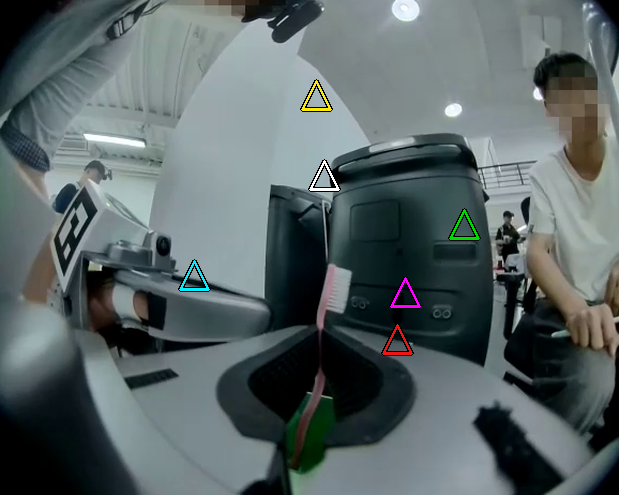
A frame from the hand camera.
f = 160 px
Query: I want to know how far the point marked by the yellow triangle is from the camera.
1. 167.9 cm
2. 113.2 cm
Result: 1.
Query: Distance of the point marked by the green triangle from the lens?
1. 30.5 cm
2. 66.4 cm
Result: 1.
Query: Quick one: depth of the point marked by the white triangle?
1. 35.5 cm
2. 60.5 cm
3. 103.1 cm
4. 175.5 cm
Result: 4.
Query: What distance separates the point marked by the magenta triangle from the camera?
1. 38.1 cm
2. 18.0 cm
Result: 1.
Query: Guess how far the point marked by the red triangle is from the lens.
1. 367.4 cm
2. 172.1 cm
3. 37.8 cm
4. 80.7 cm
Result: 3.
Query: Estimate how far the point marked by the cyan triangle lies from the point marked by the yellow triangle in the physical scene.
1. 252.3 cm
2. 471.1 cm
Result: 1.
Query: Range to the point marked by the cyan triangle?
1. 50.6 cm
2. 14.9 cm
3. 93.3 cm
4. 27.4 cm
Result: 4.
